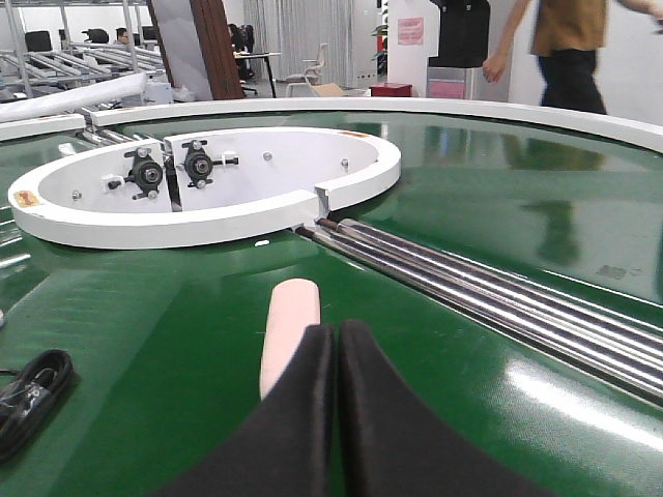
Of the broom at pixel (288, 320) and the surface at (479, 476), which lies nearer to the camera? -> the surface at (479, 476)
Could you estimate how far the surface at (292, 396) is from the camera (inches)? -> 3.7 inches
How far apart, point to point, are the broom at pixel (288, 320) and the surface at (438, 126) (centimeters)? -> 108.4 centimeters
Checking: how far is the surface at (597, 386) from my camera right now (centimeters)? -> 37.0 centimeters
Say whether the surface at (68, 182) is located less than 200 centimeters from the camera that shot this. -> yes
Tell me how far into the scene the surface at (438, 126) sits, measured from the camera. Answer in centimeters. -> 134.4 centimeters
